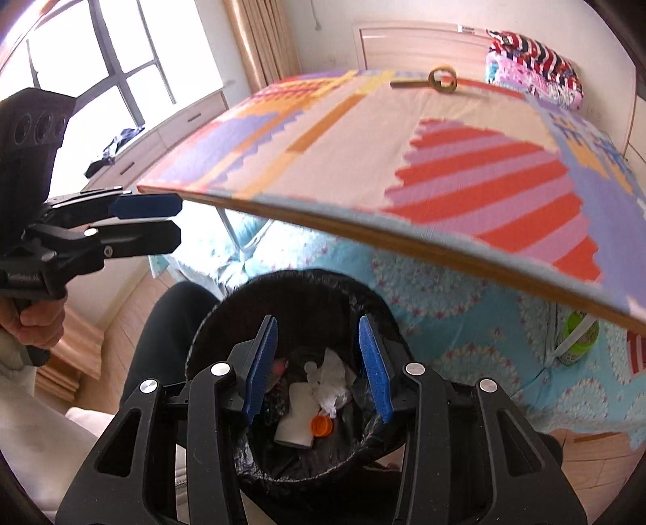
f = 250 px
<question>What's the range from the camera to the white bottle? Tell me briefly. Not visible? Then just say 'not visible'.</question>
<answer>Roughly 29.0 cm from the viewpoint.</answer>
<question>What is the distance between the camera and the surface at (x=324, y=96)? Answer in a sentence.</question>
<answer>It's about 34.8 cm away.</answer>
<question>What's the z-distance of the surface at (x=443, y=142) from the camera? Answer in a sentence.</question>
<answer>The camera is 20.0 cm from the surface at (x=443, y=142).</answer>
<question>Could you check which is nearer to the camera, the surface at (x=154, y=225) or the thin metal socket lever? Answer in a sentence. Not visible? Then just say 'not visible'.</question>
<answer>not visible</answer>
